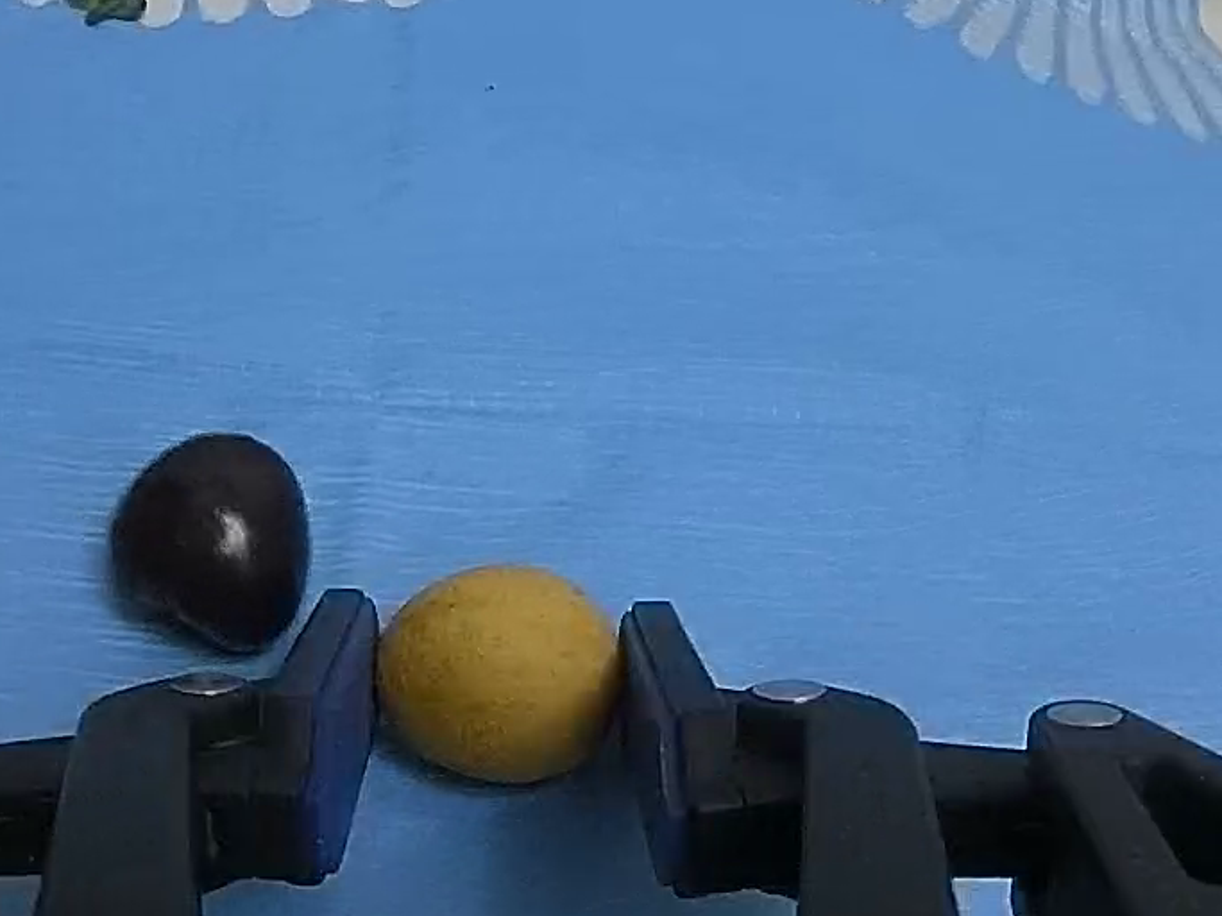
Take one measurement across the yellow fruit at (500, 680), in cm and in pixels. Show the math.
True span ~ 2.4 cm
Edges: (500, 566), (500, 784)
Span in pixels = 784 - 566 = 218 px
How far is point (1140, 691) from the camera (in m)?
0.17
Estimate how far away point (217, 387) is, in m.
0.20
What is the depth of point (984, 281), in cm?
24.7
